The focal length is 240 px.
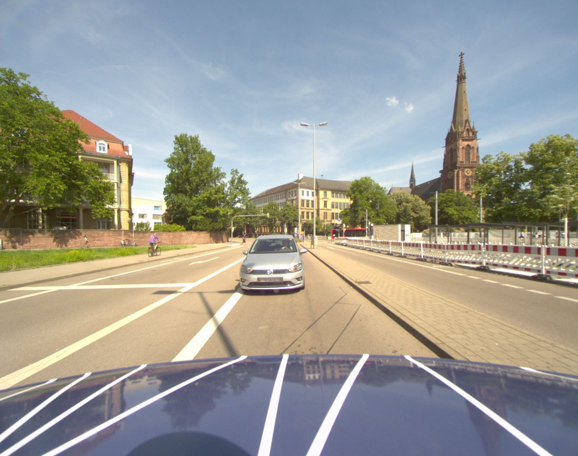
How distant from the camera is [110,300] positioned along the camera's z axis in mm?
6564

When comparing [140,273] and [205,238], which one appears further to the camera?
[205,238]

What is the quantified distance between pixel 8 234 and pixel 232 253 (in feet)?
82.6

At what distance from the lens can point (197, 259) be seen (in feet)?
58.0

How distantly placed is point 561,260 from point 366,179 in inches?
2930

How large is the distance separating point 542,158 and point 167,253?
2544 inches

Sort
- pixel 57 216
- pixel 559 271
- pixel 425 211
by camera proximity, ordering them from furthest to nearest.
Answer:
pixel 425 211
pixel 57 216
pixel 559 271

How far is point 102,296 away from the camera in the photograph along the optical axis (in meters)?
6.88

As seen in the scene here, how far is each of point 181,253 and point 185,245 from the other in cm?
1215

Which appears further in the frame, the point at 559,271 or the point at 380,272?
the point at 559,271

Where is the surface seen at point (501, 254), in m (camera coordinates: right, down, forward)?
(8.35, 1.04, 9.38)

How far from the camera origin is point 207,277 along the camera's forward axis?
32.1 ft

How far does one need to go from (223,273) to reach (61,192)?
26.2 m

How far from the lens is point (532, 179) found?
4731cm

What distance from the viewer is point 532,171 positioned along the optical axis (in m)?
48.1

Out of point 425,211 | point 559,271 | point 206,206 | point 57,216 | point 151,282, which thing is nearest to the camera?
point 151,282

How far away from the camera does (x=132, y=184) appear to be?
63993 millimetres

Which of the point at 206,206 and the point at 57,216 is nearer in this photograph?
the point at 57,216

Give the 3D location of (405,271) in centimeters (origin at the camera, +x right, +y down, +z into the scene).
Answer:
(517, 195, 1049)

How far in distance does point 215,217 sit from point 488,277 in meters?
42.1

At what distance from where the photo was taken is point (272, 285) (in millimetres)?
5760

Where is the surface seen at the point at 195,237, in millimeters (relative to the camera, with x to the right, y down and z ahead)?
(-16022, 1717, 40157)

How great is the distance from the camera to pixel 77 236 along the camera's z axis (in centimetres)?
2865
